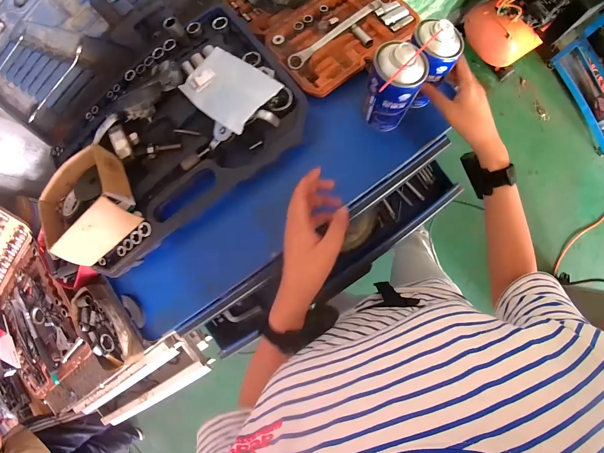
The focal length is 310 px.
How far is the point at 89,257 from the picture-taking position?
43.2cm

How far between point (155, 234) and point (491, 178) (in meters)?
0.54

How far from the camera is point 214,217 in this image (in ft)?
1.62

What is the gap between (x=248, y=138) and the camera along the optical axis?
0.47 metres

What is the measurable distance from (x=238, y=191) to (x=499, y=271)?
0.41 m

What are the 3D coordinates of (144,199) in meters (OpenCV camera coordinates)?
(-0.253, -0.042, 0.453)

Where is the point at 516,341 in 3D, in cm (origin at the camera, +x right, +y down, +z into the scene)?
(16.1, 8.7, 18.1)

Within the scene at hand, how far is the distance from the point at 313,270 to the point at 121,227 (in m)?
0.32

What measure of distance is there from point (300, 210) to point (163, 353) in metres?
0.61

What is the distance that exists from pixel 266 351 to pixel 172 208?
25.3cm

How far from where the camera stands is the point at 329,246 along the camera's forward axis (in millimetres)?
340

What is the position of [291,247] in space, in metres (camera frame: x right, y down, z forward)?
(-0.011, 0.023, 0.343)

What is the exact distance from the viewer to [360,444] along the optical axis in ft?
0.53

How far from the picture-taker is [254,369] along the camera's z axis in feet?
1.21

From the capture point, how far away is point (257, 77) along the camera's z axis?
16.51 inches

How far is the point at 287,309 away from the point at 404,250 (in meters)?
0.61

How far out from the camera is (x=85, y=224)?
1.230 ft

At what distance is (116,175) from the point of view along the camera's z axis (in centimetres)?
41.0
